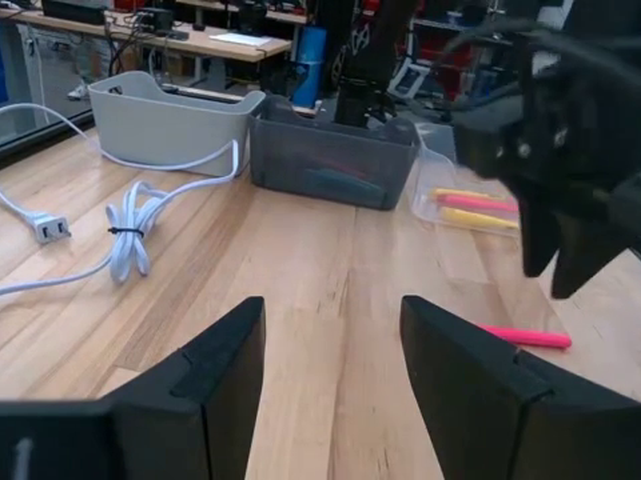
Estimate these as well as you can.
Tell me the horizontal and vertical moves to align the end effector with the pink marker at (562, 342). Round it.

right: 8 inches; down: 5 inches

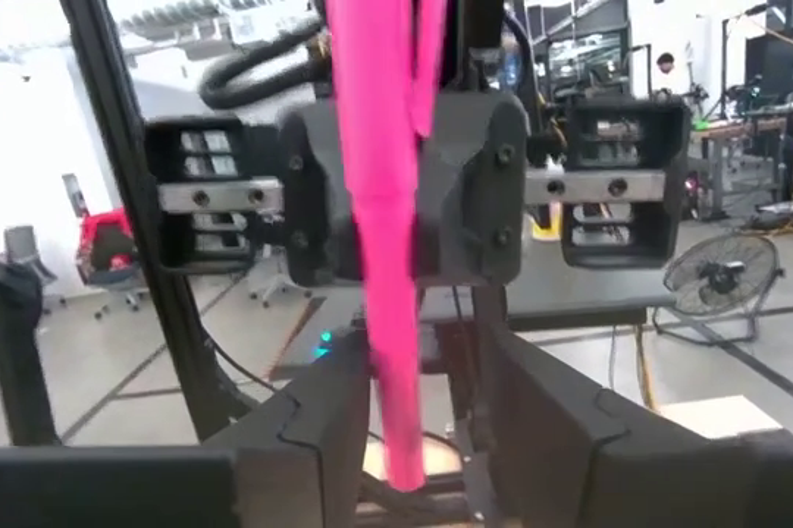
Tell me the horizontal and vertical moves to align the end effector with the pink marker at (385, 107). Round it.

left: 0 inches; up: 2 inches

